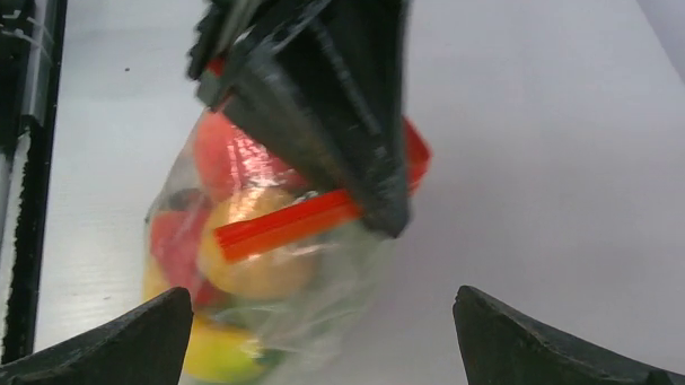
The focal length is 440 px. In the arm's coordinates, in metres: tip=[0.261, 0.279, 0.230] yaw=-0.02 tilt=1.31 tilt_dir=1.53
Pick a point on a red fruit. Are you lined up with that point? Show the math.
Red fruit: at (235, 163)
Spot straight below the gripper: (302, 379)
Gap right in the image ≈ -0.037 m
Gap up in the image ≈ 0.074 m
Image right, in the arm's axes = (cos(yaw), sin(yaw)) = (cos(-0.02), sin(-0.02)) = (1.000, -0.020)
Image up, in the arm's axes = (-sin(yaw), cos(yaw)) = (0.020, 1.000)
Move = gap right · image right + gap up · image up = -0.037 · (1.000, -0.020) + 0.074 · (0.020, 1.000) = (-0.036, 0.075) m
Goal = tip + move = (0.261, 0.279) + (-0.036, 0.075) = (0.225, 0.354) m
Distance to move = √((-0.036)² + 0.075²) = 0.083 m
Lined up (within 0.02 m)? 0.083 ≥ 0.02, so no
